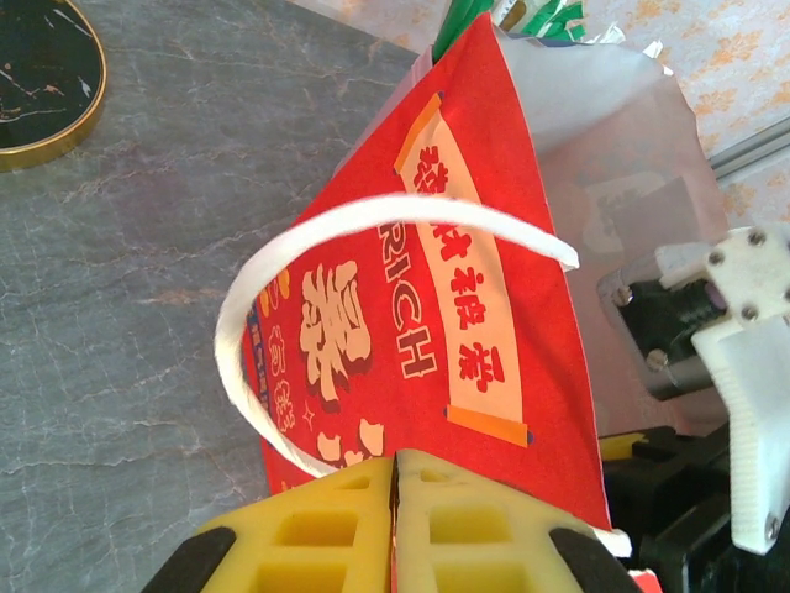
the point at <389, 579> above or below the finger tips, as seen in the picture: below
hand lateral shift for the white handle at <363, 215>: 5 millimetres to the left
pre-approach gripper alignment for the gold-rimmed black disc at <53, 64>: 227 millimetres to the left, then 72 millimetres up
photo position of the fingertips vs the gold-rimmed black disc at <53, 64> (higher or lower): lower
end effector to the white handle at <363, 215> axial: 7 millimetres
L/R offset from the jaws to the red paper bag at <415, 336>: 7 millimetres to the right
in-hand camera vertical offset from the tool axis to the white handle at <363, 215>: 50 millimetres up
